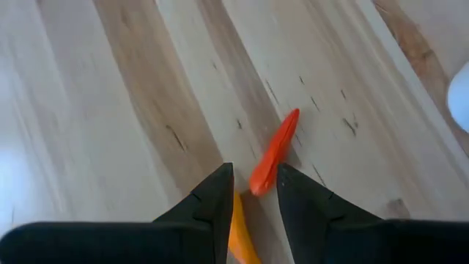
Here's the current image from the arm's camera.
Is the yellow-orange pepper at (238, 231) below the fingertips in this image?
yes

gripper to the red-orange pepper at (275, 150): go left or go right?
right

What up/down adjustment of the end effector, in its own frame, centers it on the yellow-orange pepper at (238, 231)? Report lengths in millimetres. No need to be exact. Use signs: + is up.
-44

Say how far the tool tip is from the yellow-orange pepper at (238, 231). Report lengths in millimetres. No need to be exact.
47

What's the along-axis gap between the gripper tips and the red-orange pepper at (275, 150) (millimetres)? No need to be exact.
33

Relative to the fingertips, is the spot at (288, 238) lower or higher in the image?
lower

